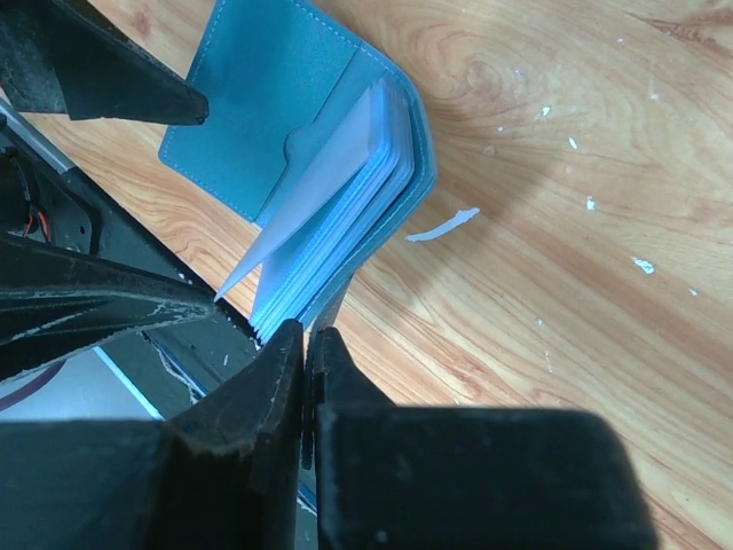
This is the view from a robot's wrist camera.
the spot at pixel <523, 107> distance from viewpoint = 17.4 cm
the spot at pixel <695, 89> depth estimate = 14.9 cm
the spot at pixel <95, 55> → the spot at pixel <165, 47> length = 10.2 cm
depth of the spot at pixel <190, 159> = 23.5 cm
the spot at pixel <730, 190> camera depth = 15.1 cm
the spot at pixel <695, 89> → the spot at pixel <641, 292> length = 6.4 cm
